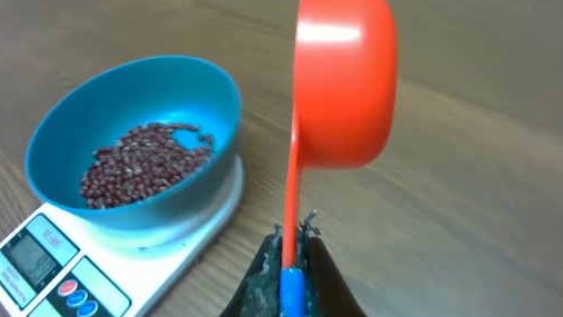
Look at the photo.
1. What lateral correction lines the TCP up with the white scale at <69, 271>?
190 millimetres left
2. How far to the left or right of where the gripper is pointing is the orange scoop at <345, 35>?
11 millimetres right
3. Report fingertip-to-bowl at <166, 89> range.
306 millimetres
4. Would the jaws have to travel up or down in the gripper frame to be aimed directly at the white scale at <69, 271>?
down
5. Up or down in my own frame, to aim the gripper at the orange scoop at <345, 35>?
up
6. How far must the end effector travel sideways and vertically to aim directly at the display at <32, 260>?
230 millimetres left; 162 millimetres down
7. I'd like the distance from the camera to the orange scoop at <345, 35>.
95 millimetres
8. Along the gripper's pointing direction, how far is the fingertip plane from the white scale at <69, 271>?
141 millimetres
